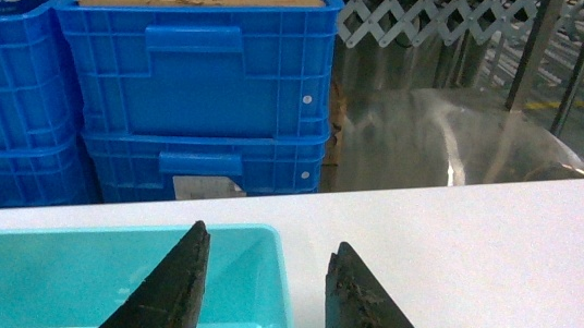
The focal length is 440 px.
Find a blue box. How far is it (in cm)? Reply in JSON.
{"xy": [166, 71], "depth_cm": 49.8}
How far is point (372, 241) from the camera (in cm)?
45.7
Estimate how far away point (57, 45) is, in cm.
49.4
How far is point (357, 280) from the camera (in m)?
0.083
